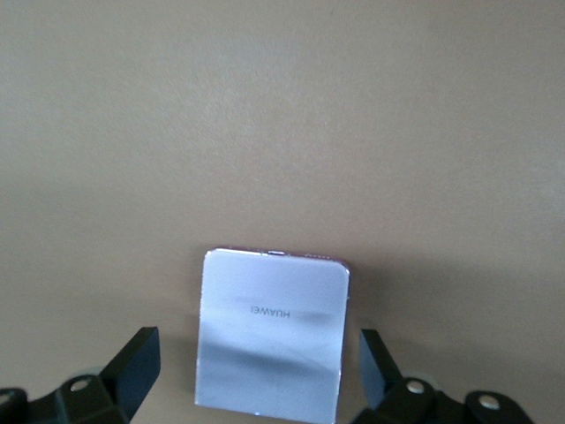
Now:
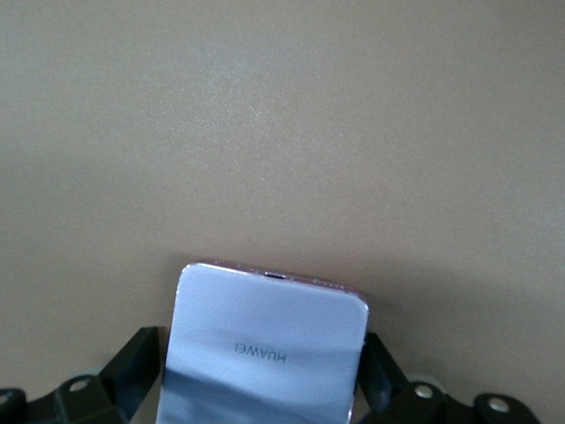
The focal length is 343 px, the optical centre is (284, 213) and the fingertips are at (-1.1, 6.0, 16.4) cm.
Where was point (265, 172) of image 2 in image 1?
[258, 174]
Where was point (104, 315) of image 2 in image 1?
[146, 299]
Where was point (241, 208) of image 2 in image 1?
[242, 204]
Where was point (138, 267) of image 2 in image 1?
[168, 258]
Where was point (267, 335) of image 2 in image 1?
[274, 298]
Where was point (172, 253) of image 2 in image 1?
[193, 244]
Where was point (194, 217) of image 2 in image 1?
[207, 215]
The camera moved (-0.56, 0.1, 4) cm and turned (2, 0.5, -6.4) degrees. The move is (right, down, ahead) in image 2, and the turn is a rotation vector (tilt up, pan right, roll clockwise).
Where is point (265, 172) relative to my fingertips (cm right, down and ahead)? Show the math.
Same point in image 1: (258, 174)
Lens distortion: small
Without the rotation = (258, 174) rotated by (-2, -0.5, 6.4) degrees = (259, 183)
Disparity in y = 183 - 172 = 11 px
Pixels from centre = 183 - 213 = -30 px
Depth = (focal length × move down - pixels from centre × move ahead) / disparity = (343 × 0.1 - (-30) × 4) / 11 = (34.3 - (-120)) / 11 = 154.3 / 11 = 14.0 cm
Right of the camera = (x - centre x) × depth / focal length = (265 - 284) × 14.0 / 343 = -0.8 cm
Down from the camera = (y - centre y) × depth / focal length = (172 - 213) × 14.0 / 343 = -1.7 cm
Offset = (right, down, depth) - fingertips = (-0.8, -1.7, 14.0) - (-1.1, 6.0, 16.4) = (0.3, -7.7, -2.4) cm
Would closing now pinch that exact spot? no
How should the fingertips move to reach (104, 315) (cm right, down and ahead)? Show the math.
Same point in image 1: (146, 299)
Lens distortion: small
Without the rotation = (146, 299) rotated by (-2, -0.5, 6.4) degrees = (132, 296)
Disparity in x = 132 - 104 = 28 px
Pixels from centre = 132 - 284 = -152 px
Depth = (focal length × move right - pixels from centre × move ahead) / disparity = (343 × (-0.56) - (-152) × 4) / 28 = (-192.08 - (-608)) / 28 = 415.92 / 28 = 14.9 cm
Right of the camera = (x - centre x) × depth / focal length = (104 - 284) × 14.9 / 343 = -7.8 cm
Down from the camera = (y - centre y) × depth / focal length = (315 - 213) × 14.9 / 343 = 4.4 cm
Offset = (right, down, depth) - fingertips = (-7.8, 4.4, 14.9) - (-1.1, 6.0, 16.4) = (-6.7, -1.6, -1.5) cm
Would closing now pinch that exact spot? no
